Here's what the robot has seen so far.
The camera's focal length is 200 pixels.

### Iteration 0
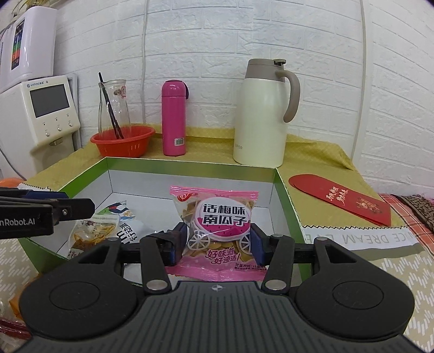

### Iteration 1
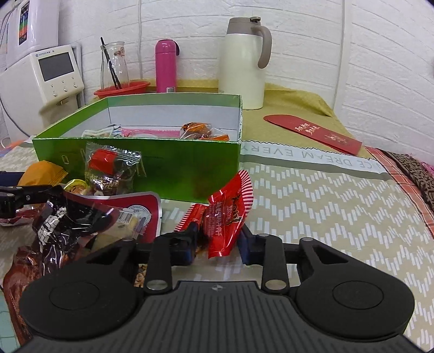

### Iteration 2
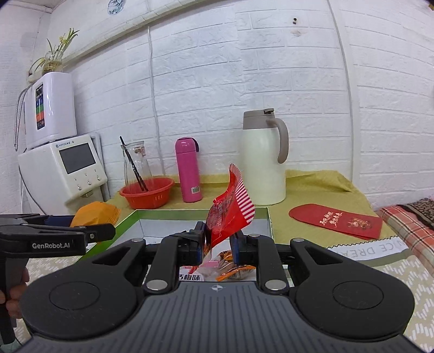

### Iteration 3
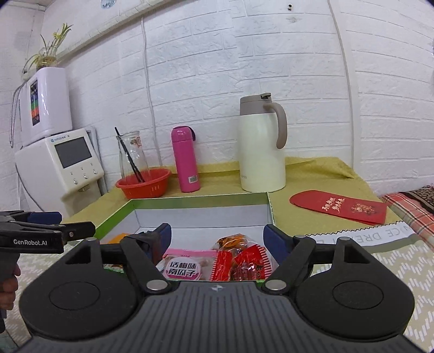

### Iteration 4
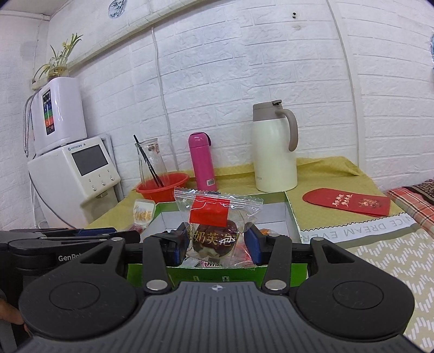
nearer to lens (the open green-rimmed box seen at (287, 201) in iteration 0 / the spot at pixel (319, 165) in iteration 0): The open green-rimmed box seen at (287, 201) in iteration 0.
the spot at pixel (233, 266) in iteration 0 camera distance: 12.2 cm.
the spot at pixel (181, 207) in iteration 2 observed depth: 59.6 cm.
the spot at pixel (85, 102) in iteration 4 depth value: 75.6 cm.
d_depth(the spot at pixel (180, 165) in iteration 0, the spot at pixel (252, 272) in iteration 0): 17.4 cm.
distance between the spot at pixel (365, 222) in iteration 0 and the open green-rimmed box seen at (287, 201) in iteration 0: 18.8 cm.
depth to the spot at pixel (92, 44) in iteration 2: 59.7 cm.
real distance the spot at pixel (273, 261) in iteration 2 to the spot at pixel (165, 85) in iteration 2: 69.7 cm.
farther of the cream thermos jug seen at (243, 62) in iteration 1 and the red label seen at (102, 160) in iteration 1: The cream thermos jug.
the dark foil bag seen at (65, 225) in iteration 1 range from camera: 10.8 cm.
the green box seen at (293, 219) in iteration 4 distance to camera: 28.0 cm.
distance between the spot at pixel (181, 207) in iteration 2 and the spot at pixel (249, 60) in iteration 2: 50.7 cm.
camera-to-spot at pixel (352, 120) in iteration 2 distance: 52.9 cm.
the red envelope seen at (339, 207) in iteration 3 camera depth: 37.0 cm.
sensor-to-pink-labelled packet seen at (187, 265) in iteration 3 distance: 22.5 cm.
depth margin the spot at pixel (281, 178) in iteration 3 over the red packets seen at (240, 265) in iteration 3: 32.9 cm.
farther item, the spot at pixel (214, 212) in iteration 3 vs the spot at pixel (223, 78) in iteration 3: The spot at pixel (223, 78) in iteration 3.
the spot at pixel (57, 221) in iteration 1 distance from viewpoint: 10.5 cm.
